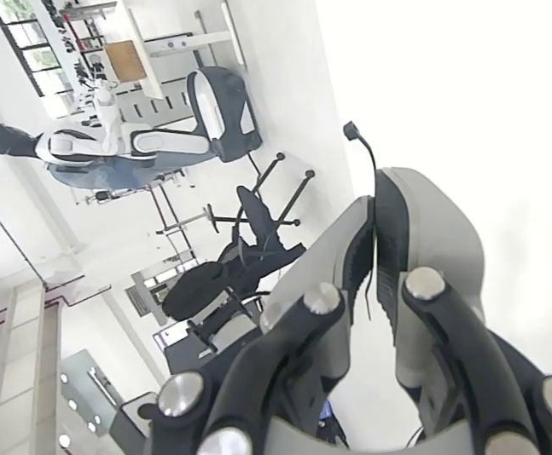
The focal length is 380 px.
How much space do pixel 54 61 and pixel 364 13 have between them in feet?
21.666

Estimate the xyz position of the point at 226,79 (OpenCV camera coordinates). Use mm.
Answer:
(-322, -1064, 2785)

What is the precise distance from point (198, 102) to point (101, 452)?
18.899 feet

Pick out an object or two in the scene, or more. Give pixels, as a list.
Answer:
- thin black zip tie [352,133]

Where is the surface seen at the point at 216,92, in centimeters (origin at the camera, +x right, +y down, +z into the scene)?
(-38.3, -95.3, 275.2)

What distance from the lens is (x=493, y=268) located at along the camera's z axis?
0.357 metres

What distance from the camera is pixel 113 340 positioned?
695.8 centimetres

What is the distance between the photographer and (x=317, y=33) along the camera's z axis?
1.652m

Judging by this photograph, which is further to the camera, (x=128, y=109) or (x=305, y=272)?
(x=128, y=109)

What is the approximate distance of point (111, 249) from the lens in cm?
673.3

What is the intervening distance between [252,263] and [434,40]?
7.423 ft

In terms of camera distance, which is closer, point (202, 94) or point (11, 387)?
point (202, 94)

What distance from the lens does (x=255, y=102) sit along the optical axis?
280.6 cm

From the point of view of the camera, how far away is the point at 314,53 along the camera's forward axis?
1758 millimetres

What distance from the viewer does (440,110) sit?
1.086ft

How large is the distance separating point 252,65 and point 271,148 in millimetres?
611

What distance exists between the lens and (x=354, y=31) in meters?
0.406

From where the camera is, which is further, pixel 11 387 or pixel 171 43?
pixel 11 387
